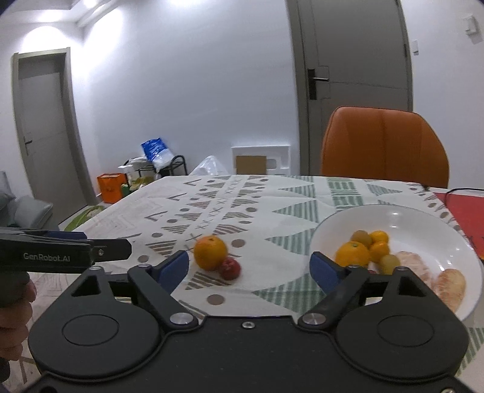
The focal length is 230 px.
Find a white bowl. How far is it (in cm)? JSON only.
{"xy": [414, 231], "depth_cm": 23.6}
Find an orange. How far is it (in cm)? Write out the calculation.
Pixel: (210, 251)
Edges: (198, 265), (220, 238)
Size in pixels = √((220 − 198)² + (265 − 238)²) = 35 px
Actual size ≈ 4.1 cm
Depth = focal length × actual size / size in pixels = 230 × 4.1 / 35 = 26.9 cm
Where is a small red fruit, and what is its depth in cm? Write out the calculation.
Pixel: (229, 269)
Edges: (222, 262), (237, 277)
Size in pixels = √((237 − 222)² + (277 − 262)²) = 21 px
Actual size ≈ 2.3 cm
Depth = focal length × actual size / size in pixels = 230 × 2.3 / 21 = 25.2 cm
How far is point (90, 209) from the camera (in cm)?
224.7
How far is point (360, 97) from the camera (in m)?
1.345
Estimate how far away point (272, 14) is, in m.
1.248
